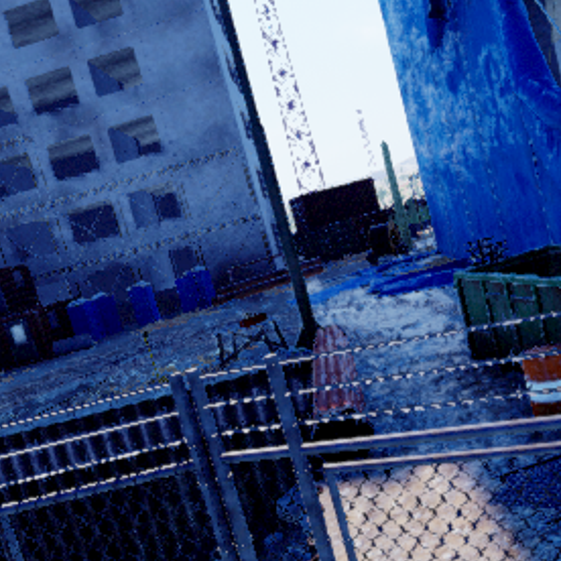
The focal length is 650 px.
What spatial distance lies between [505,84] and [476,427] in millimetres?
15315

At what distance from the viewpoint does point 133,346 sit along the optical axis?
29.4 meters

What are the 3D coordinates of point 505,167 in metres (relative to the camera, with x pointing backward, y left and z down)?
(-17.57, -5.98, -2.93)

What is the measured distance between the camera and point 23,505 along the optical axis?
288cm

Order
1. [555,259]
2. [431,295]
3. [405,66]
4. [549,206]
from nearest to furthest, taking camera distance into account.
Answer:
1. [555,259]
2. [549,206]
3. [431,295]
4. [405,66]

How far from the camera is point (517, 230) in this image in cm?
1785

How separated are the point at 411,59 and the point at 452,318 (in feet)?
45.8

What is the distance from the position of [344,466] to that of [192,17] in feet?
130

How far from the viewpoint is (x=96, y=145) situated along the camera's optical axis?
1556 inches

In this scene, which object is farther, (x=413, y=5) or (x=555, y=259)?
(x=413, y=5)

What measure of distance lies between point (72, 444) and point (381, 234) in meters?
21.3

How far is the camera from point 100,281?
48.4 meters

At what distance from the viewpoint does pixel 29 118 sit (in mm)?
39607

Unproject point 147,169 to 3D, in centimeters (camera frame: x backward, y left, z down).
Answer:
(-3948, 798, -651)

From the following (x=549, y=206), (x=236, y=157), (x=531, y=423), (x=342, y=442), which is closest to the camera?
(x=531, y=423)

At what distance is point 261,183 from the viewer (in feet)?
153

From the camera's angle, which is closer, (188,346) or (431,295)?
(431,295)

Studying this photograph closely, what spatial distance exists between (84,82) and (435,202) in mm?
22761

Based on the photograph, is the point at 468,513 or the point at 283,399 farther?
the point at 468,513

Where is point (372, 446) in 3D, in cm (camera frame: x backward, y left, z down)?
(-250, -36, 65)

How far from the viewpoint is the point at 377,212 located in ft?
150

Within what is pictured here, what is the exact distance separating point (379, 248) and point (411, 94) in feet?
28.1

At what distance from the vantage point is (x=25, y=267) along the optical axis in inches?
1499
